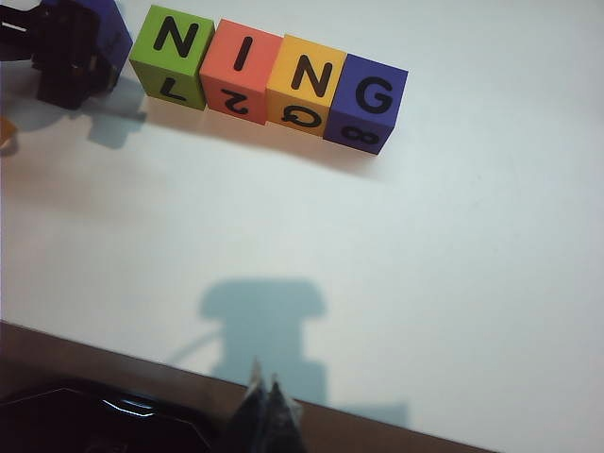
What does the arm have to do, in the gripper's frame, to bring its fingertips to the red-orange cube at (236, 70)? Use a full sentence. Seen from the gripper's frame, the fingertips reach the red-orange cube at (236, 70) by moving 2 inches left, 0 inches up and 11 inches forward.
Must the end effector translate rightward to align with the green cube at (173, 42)? True or false? false
Does the blue block at (365, 104) appear on the right-hand side relative to the gripper? True or false? true
Estimate the camera's range to the blue block at (365, 104). Use a full sentence. The blue block at (365, 104) appears at a camera distance of 13 inches.
Up-down offset from the TCP line to the green cube at (173, 42), per the wrist camera? Use a full sentence. Relative to where the jaws point in the wrist view, the green cube at (173, 42) is 1 inch up.
